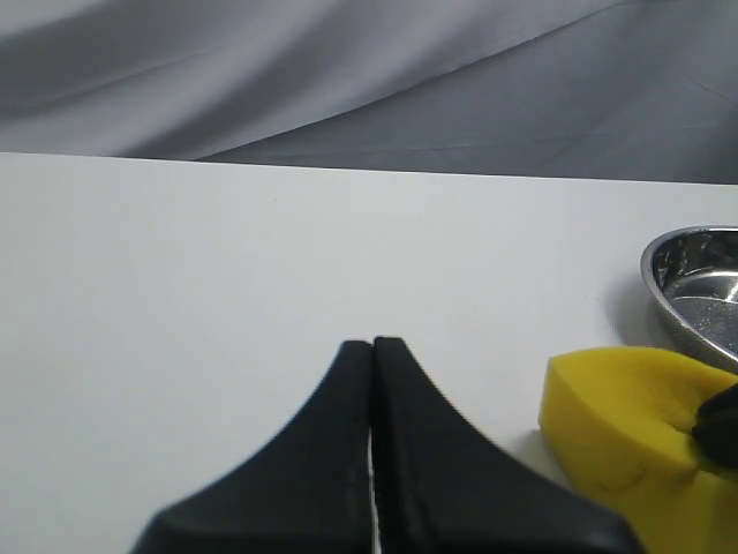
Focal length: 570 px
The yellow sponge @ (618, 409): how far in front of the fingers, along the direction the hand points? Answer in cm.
Roughly 11.6cm ahead of the tips.
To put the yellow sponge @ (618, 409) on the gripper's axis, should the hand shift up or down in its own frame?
Move the gripper down.
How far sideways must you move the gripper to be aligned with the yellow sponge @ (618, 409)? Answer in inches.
4.4in to the right or so.
